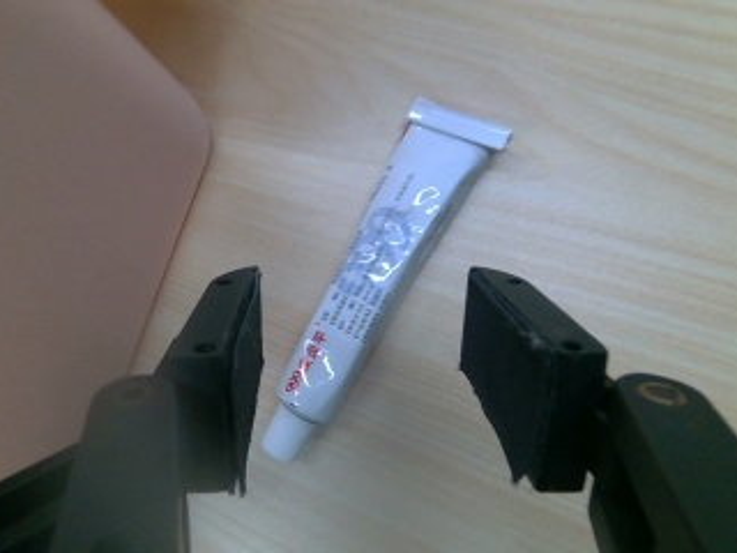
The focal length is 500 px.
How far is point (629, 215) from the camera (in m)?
0.16
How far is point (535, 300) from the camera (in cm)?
8.8
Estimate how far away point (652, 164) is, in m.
0.16
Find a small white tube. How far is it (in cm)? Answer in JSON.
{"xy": [441, 155], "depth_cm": 15.9}
